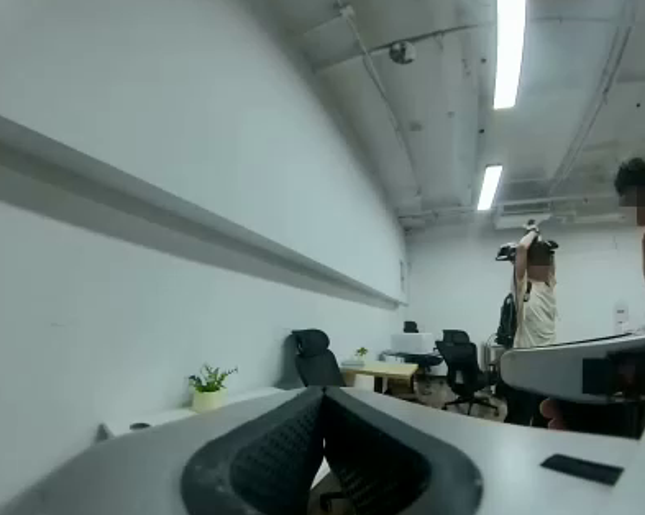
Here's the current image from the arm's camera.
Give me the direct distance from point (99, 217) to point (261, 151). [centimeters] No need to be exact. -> Approximately 77 centimeters
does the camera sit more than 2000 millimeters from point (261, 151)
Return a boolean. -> False
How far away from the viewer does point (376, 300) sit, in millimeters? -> Approximately 3494 millimeters
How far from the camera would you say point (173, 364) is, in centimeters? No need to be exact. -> Approximately 78 centimeters
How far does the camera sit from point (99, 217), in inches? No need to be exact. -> Approximately 24 inches
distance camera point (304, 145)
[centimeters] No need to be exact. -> Approximately 156 centimeters
